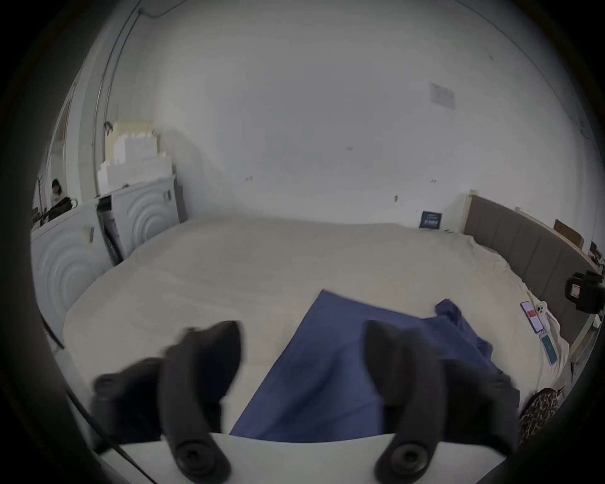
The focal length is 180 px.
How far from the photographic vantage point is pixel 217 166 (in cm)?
111.5

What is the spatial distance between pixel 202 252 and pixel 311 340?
0.595 meters

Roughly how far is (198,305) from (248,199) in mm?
901

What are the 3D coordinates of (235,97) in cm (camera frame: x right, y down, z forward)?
(-45.6, -98.2, 88.9)

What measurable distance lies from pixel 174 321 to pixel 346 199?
1080 mm

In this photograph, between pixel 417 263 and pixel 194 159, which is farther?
pixel 194 159

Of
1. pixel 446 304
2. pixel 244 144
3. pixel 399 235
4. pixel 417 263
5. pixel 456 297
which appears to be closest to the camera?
pixel 446 304

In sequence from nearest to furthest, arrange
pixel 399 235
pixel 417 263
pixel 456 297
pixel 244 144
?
pixel 456 297 → pixel 417 263 → pixel 399 235 → pixel 244 144

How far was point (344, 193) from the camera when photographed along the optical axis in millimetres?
1087

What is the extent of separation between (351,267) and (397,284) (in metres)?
0.173

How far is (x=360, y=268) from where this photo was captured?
0.614 meters

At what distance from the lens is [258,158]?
1062 mm

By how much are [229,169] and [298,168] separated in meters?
0.493

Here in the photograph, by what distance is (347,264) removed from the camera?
0.643 meters

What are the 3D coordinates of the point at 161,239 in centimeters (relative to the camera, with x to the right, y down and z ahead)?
(-80.0, -1.9, 80.8)

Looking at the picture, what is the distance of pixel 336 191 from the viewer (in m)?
1.090

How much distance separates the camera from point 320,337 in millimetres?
355

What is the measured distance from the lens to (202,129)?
1.001 meters

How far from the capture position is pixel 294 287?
1.716ft

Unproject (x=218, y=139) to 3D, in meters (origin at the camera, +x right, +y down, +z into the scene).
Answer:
(-0.590, -0.727, 1.028)

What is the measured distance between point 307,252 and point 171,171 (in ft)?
4.062

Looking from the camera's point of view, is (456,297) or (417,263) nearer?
(456,297)

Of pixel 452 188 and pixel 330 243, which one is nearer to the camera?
pixel 330 243
